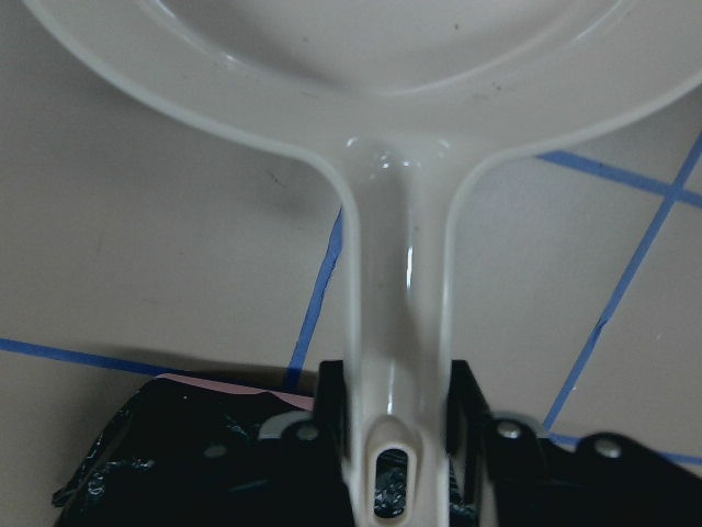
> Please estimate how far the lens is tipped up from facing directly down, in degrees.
25
